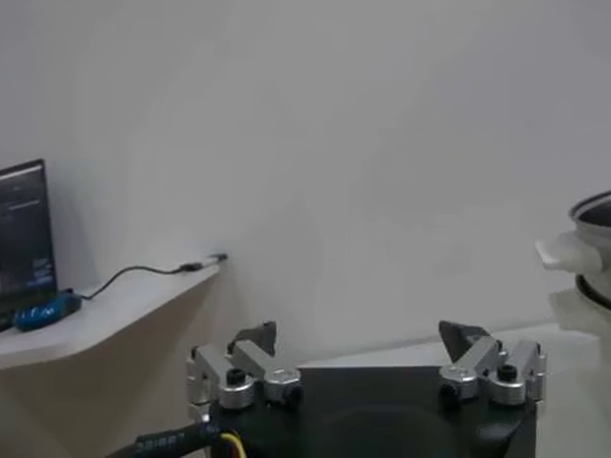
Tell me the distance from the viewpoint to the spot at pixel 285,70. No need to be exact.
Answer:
Around 68 centimeters
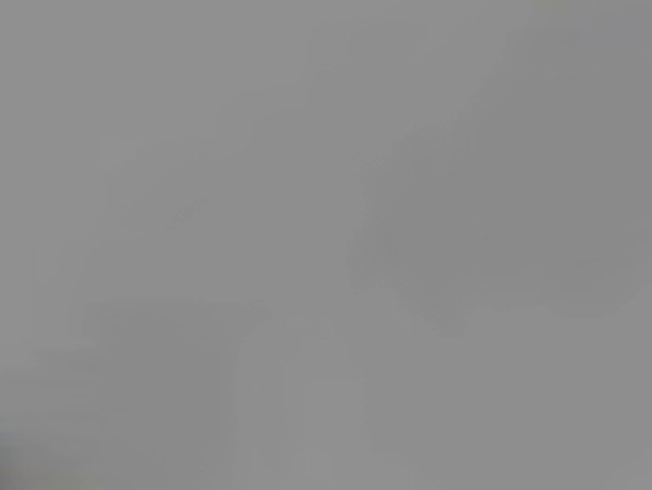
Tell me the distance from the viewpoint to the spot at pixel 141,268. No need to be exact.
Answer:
Around 71 centimeters
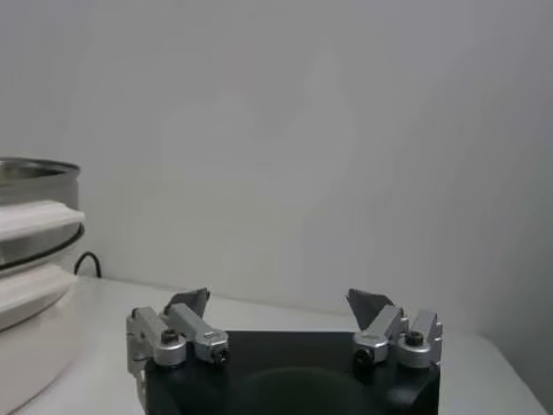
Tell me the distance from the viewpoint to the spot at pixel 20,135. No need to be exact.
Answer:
Around 66 centimeters
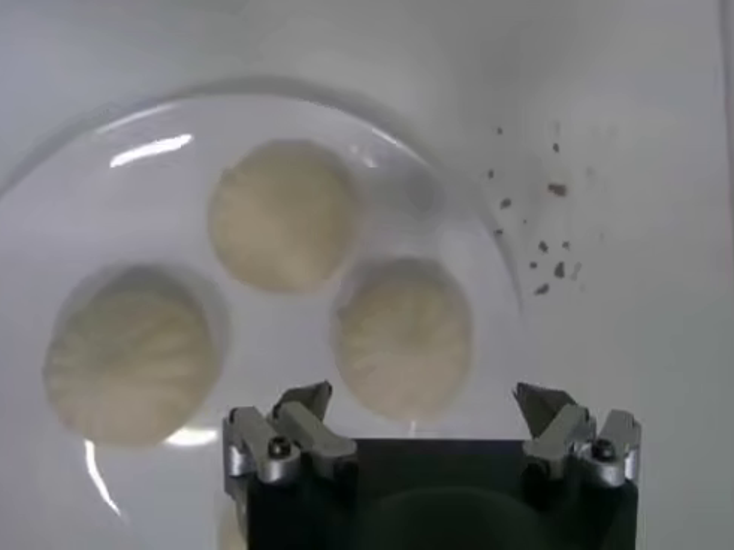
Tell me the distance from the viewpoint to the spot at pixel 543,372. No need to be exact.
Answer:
Around 32 centimeters
